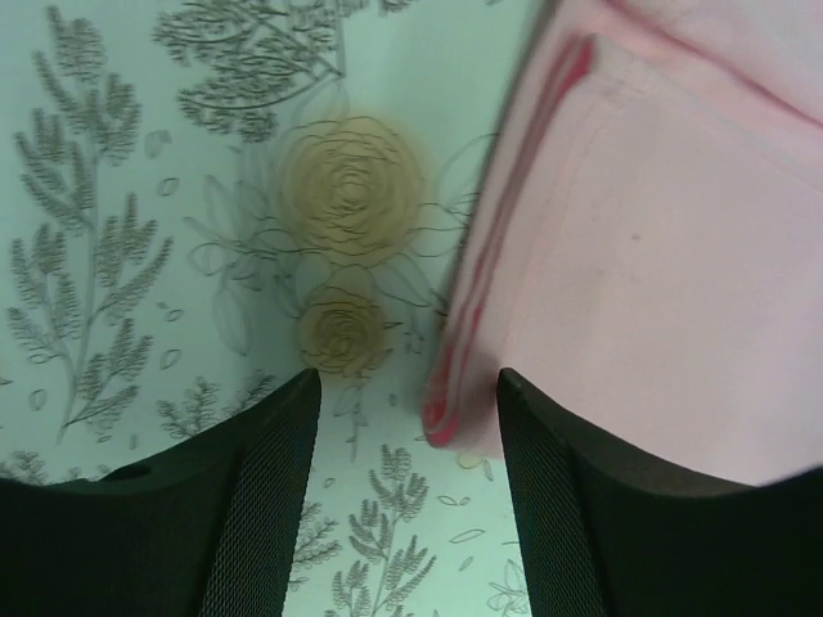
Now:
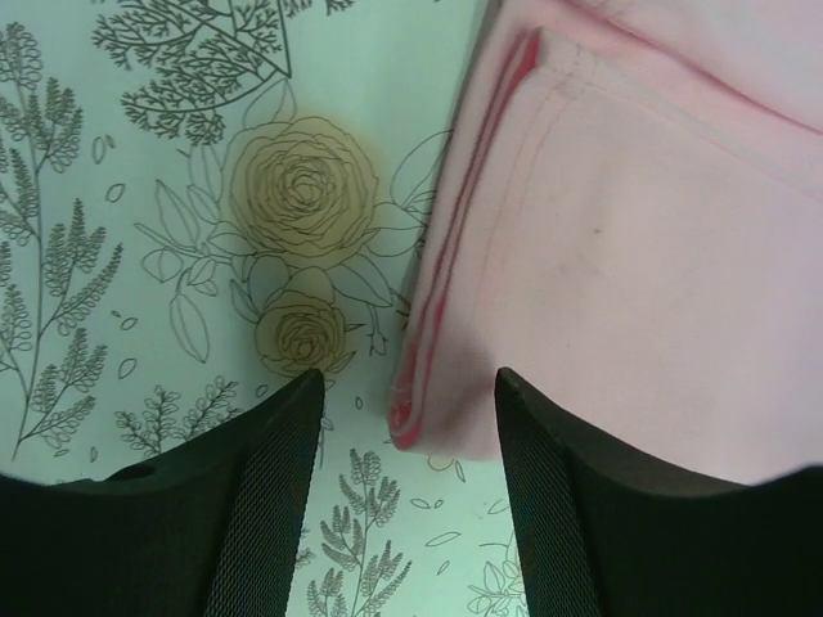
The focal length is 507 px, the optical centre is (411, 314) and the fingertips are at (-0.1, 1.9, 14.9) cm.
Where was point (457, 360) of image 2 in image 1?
[492, 361]
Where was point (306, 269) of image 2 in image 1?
[349, 266]
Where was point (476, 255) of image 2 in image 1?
[516, 258]
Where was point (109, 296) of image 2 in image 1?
[157, 287]
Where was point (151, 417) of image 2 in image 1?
[191, 407]
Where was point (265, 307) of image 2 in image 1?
[307, 303]
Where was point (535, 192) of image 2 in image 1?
[577, 197]
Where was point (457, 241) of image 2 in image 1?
[498, 244]
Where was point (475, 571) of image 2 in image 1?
[496, 568]
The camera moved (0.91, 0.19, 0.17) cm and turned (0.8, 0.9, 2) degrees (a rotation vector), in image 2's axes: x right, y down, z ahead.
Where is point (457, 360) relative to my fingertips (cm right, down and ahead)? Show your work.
Match in image 1: (492, 361)
Lens distortion: small
Corrected for the turn = (492, 361) rotated by (-0.8, -0.9, -2) degrees = (486, 365)
Shift in x = 486 - 457 = 29 px
Pixels from centre = 486 - 411 = 75 px
Depth = (focal length * move right - pixels from centre * move ahead) / shift = (507 * 0.91 - 75 * 0.17) / 29 = (461.37 - 12.75) / 29 = 448.62 / 29 = 15.5 cm
Right of the camera = (x - centre x) * depth / focal length = (457 - 411) * 15.5 / 507 = 1.4 cm
Down from the camera = (y - centre y) * depth / focal length = (360 - 314) * 15.5 / 507 = 1.4 cm
From the fingertips = (right, down, depth) - fingertips = (1.4, 1.4, 15.5) - (-0.1, 1.9, 14.9) = (1.5, -0.5, 0.6) cm
Between the fingers? maybe
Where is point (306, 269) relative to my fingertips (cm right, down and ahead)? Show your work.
Match in image 1: (349, 266)
Lens distortion: small
Corrected for the turn = (349, 266) rotated by (-0.8, -0.9, -2) degrees = (339, 275)
Shift in x = 339 - 306 = 33 px
Pixels from centre = 339 - 411 = -72 px
Depth = (focal length * move right - pixels from centre * move ahead) / shift = (507 * 0.91 - (-72) * 0.17) / 33 = (461.37 - (-12.24)) / 33 = 473.61 / 33 = 14.4 cm
Right of the camera = (x - centre x) * depth / focal length = (306 - 411) * 14.4 / 507 = -3.0 cm
Down from the camera = (y - centre y) * depth / focal length = (269 - 314) * 14.4 / 507 = -1.3 cm
From the fingertips = (right, down, depth) - fingertips = (-3.0, -1.3, 14.4) - (-0.1, 1.9, 14.9) = (-2.9, -3.2, -0.5) cm
Between the fingers? no
